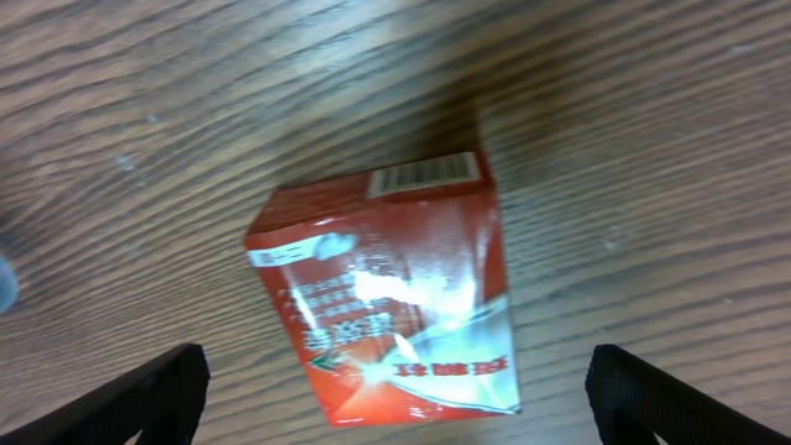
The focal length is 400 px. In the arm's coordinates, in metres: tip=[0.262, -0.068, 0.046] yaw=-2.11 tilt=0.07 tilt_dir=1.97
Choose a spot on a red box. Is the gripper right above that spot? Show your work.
Red box: pixel (384, 297)
Where the gripper would land: (395, 297)
Error right in the picture: about -0.004 m
Error up in the picture: about 0.000 m
Picture right, in the arm's axes = (cos(yaw), sin(yaw)) = (cos(-2.11), sin(-2.11)) = (-0.513, -0.858)
Picture up, in the arm's axes = (-sin(yaw), cos(yaw)) = (0.858, -0.513)
Move = error right * picture right + error up * picture up = -0.004 * (-0.513, -0.858) + 0.000 * (0.858, -0.513) = (0.002, 0.003) m
New position = tip + move = (0.262, -0.068) + (0.002, 0.003) = (0.264, -0.065) m
Distance to move = sqrt(0.002^2 + 0.003^2) = 0.004 m
Lined up (within 0.02 m)? 0.004 < 0.02, so yes
